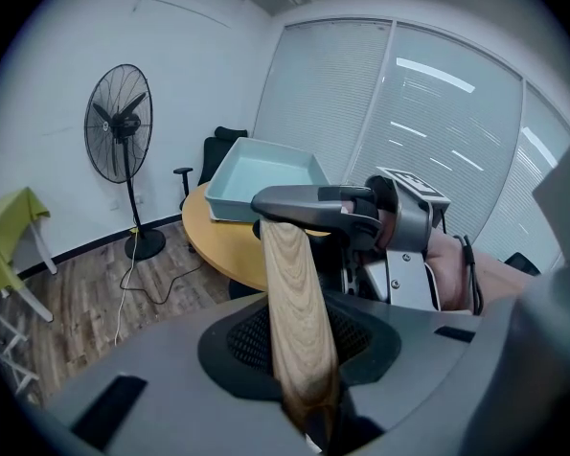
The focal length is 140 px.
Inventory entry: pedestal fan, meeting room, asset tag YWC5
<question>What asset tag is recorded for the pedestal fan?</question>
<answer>The pedestal fan's asset tag is YWC5.</answer>
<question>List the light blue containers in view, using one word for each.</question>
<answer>Tray</answer>
<question>For this image, determine the depth of the spot at pixel [370, 100]. Answer in cm. Format: JSON</question>
<answer>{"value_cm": 67.9}</answer>
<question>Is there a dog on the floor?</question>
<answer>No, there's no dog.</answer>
<question>Which object has the greater depth, the wooden handle at [297, 321] or the spot at pixel [217, 101]? Format: JSON</question>
<answer>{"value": "spot at pixel [217, 101]"}</answer>
<question>Which has more distance from the camera: the spot at pixel [282, 287] or the spot at pixel [376, 139]? Format: JSON</question>
<answer>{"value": "spot at pixel [376, 139]"}</answer>
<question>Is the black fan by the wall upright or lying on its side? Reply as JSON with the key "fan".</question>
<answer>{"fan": "upright"}</answer>
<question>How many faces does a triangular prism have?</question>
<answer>A triangular prism has five faces.</answer>
